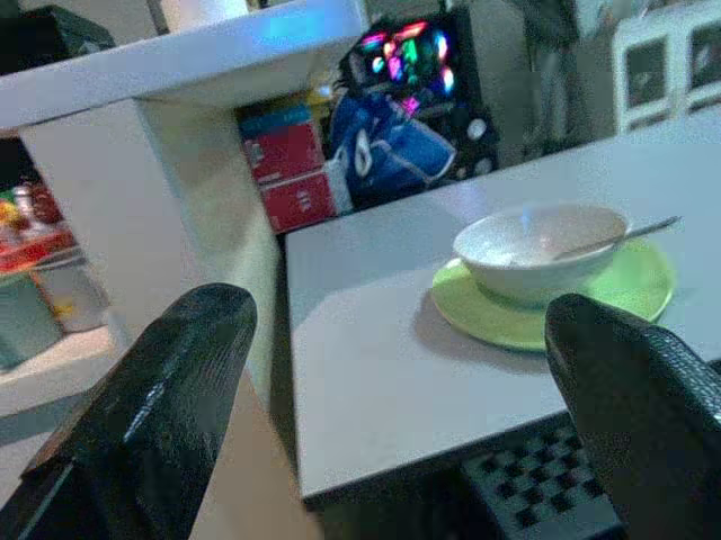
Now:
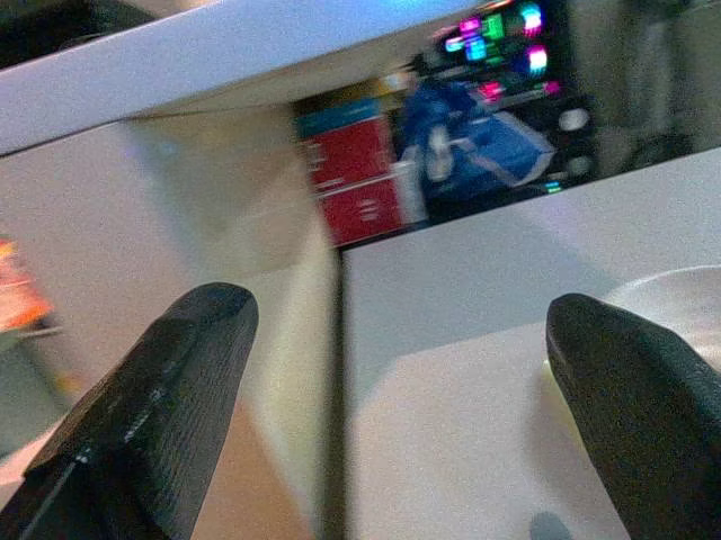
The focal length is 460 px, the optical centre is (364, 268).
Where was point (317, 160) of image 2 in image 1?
[258, 157]
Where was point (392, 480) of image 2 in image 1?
[322, 363]
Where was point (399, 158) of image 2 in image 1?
[329, 157]
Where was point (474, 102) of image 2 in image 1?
[392, 112]
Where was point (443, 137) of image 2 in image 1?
[364, 139]
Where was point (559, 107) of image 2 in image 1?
[464, 118]
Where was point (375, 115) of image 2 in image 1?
[307, 120]
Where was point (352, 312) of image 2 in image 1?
[291, 275]
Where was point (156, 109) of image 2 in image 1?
[151, 92]
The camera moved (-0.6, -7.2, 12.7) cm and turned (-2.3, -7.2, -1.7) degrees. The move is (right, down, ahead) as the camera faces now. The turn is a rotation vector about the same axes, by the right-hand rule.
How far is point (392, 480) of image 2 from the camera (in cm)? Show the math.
Match in image 1: (322, 363)
Lens distortion: small
Without the rotation = (322, 363) rotated by (2.3, 7.2, 1.7) degrees = (378, 343)
Shift in y = 343 - 480 = -137 px
Pixels from centre = 343 - 268 = 75 px
Depth = (focal length * move down - pixels from centre * move ahead) / shift = (460 * (-7.2) - 75 * 12.7) / (-137) = (-3312 - 952.5) / (-137) = -4264.5 / (-137) = 31.1 cm
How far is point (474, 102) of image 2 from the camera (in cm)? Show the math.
Match in image 1: (392, 112)
Lens distortion: small
Without the rotation = (392, 112) rotated by (2.3, 7.2, 1.7) degrees = (457, 90)
Shift in x = 457 - 474 = -17 px
Pixels from centre = 457 - 364 = 93 px
Depth = (focal length * move right - pixels from centre * move ahead) / shift = (460 * (-0.6) - 93 * 12.7) / (-17) = (-276 - 1181.1) / (-17) = -1457.1 / (-17) = 85.7 cm
